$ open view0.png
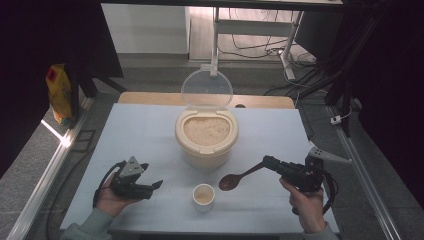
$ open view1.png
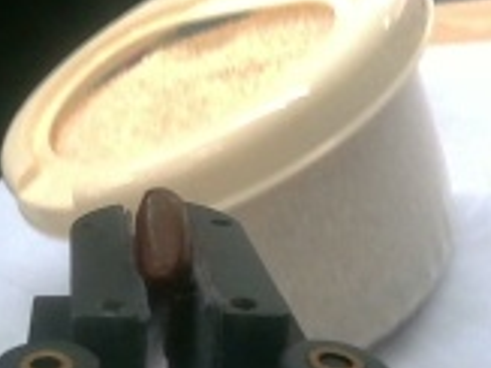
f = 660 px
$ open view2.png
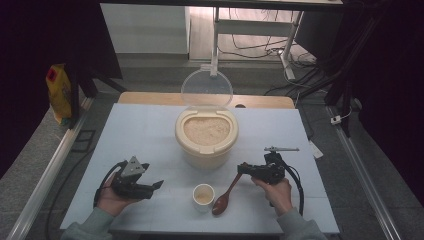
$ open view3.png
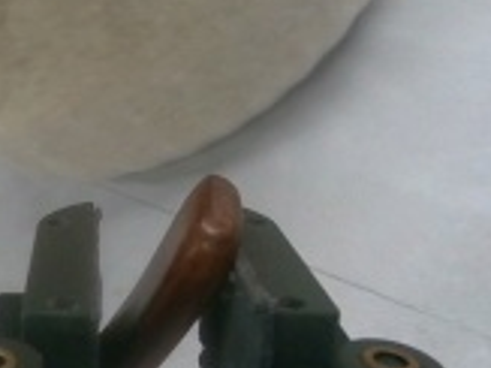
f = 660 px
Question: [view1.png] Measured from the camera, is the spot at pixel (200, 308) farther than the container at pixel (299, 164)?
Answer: no

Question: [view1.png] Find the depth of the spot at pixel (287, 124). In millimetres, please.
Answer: 230 mm

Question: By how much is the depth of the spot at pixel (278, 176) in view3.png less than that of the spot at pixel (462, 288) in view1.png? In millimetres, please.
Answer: 151 mm

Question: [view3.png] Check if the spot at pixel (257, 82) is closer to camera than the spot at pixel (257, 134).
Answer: yes

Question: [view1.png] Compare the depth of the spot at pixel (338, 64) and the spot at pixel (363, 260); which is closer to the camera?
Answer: the spot at pixel (338, 64)

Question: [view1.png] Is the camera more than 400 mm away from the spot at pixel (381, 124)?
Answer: no

